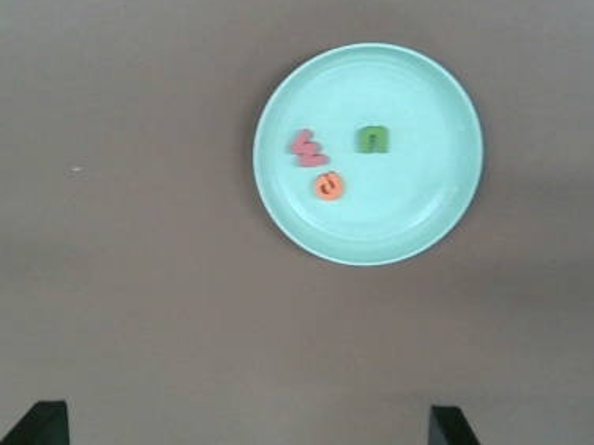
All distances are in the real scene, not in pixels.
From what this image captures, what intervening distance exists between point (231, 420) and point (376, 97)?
0.364 m

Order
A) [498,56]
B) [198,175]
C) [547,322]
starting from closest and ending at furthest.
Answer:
[498,56], [198,175], [547,322]

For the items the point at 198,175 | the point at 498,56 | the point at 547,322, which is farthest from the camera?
the point at 547,322

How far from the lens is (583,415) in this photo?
636 millimetres

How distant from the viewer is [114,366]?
0.629m

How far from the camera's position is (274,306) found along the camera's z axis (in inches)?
23.82

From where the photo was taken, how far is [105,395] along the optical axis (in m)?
0.640

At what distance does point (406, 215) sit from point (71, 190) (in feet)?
1.028

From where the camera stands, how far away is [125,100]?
54.4cm

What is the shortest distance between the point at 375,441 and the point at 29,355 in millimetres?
368

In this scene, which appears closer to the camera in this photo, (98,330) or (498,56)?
(498,56)

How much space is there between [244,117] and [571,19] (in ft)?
0.969

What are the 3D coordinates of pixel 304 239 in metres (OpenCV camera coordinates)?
(0.006, 0.015, 0.560)

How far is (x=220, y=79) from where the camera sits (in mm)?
537

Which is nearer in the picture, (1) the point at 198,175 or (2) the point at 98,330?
(1) the point at 198,175

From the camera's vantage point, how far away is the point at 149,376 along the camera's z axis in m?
0.632

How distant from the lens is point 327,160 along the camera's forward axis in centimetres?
55.1

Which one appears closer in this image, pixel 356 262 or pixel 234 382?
pixel 356 262

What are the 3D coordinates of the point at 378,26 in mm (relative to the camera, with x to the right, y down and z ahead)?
(70, -170, 520)

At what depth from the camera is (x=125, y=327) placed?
24.21 inches

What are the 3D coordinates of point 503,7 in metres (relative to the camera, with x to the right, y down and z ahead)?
(0.176, -0.184, 0.513)

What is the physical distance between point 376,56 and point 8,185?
1.180 ft

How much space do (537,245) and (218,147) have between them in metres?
0.313
